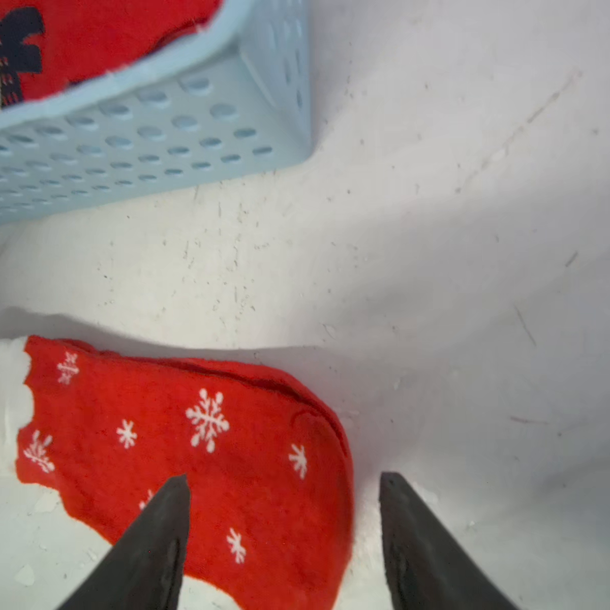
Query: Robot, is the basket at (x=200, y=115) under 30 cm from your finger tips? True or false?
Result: True.
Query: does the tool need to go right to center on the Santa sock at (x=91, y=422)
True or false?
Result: False.
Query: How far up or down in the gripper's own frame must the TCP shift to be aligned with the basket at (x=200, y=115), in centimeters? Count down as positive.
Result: -8.8
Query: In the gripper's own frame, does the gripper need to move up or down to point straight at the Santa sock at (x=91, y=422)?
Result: down
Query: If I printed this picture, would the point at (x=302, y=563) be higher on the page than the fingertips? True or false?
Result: False.
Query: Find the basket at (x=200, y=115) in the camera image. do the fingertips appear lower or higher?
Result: Lower.
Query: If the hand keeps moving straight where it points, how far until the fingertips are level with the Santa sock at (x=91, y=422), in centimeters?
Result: 6.6
